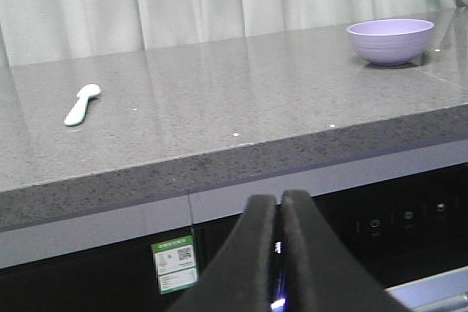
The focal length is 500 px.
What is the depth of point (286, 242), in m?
0.104
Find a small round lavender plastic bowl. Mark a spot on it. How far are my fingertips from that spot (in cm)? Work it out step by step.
Where the fingertips would meet: at (276, 225), depth ~ 12.0 cm
Small round lavender plastic bowl: at (387, 41), depth ~ 73.7 cm
Ahead = object depth - fingertip depth = 73.7 - 12.0 = 61.7 cm
Right of the fingertips ~ 16.5 cm
Down from the fingertips ~ -11.9 cm
Straight-line distance = sqrt(ahead**2 + right**2 + down**2) = sqrt(61.7**2 + 16.5**2 + (-11.9)**2) = 65.0 cm
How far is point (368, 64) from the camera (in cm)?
80.2
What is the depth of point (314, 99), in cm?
65.7
